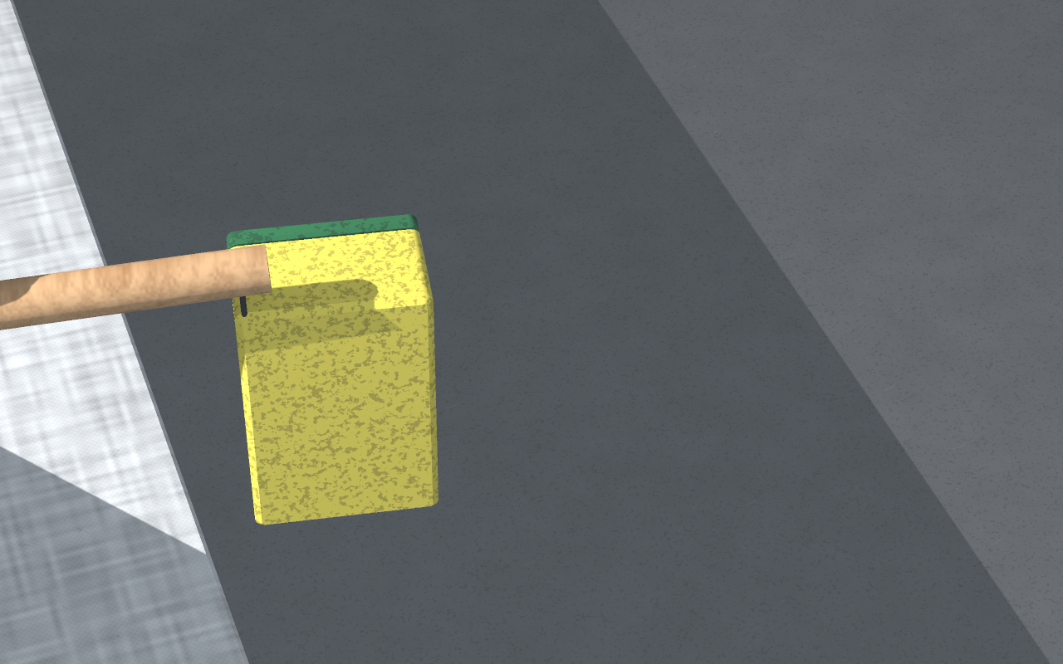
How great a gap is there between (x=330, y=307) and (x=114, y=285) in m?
0.06

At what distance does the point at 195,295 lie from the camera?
647 millimetres

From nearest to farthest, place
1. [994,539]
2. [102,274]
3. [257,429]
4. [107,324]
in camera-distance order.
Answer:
[102,274] → [257,429] → [107,324] → [994,539]

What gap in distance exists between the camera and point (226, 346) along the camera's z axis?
7.555 ft

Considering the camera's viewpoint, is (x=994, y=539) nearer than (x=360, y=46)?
Yes

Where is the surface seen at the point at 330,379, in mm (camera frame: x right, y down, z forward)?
(-58, 14, 683)

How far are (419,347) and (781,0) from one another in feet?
6.99

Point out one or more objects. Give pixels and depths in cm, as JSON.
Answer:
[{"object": "sponge", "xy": [339, 371], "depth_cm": 68.1}]

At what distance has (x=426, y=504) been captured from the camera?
724 mm

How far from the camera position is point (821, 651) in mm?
2017

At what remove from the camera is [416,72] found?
2.64 metres

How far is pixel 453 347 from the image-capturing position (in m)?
2.30

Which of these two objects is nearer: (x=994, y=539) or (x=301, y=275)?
(x=301, y=275)

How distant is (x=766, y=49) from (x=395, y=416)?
2.03 meters

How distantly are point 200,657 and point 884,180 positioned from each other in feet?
5.16

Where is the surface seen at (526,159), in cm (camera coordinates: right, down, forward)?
(-0.5, -18.5, 252.4)

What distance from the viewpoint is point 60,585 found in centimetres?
108.0

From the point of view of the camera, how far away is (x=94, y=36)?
105.99 inches
